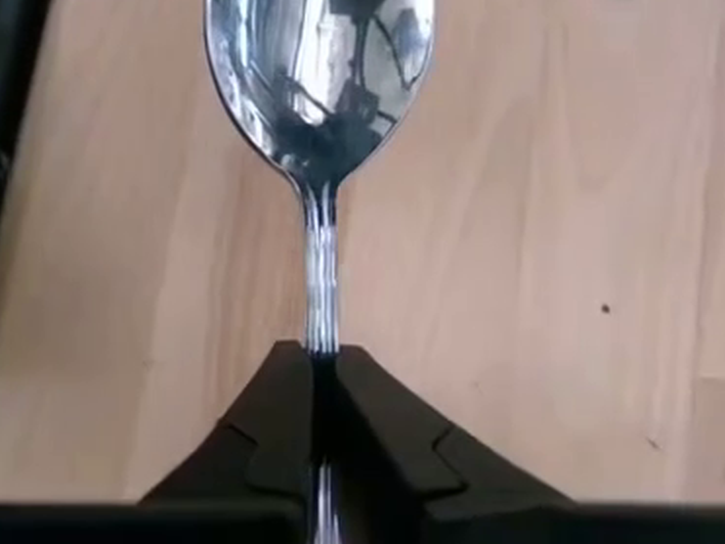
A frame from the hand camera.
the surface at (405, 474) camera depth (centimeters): 6.6
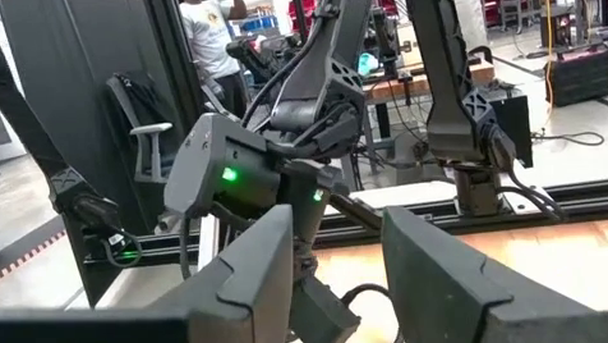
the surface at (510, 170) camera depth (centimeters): 51.5
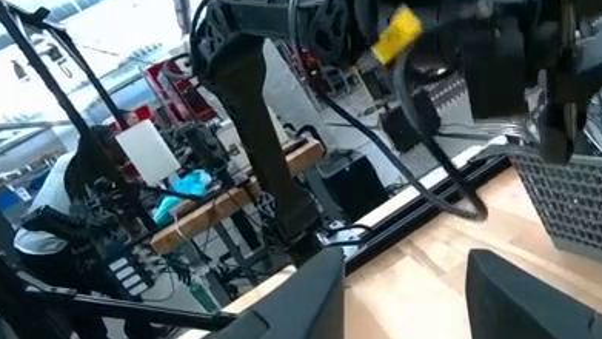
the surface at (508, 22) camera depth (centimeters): 28.6
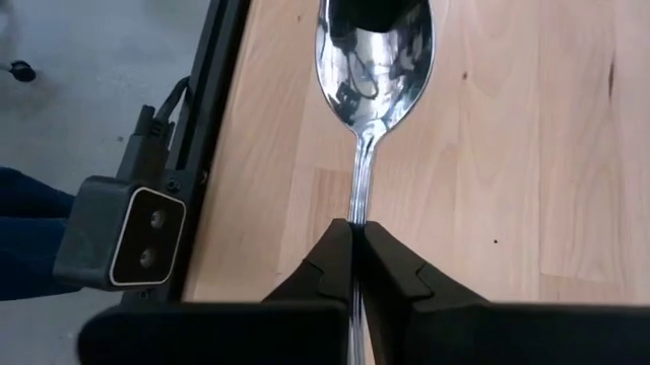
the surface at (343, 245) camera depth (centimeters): 8.4
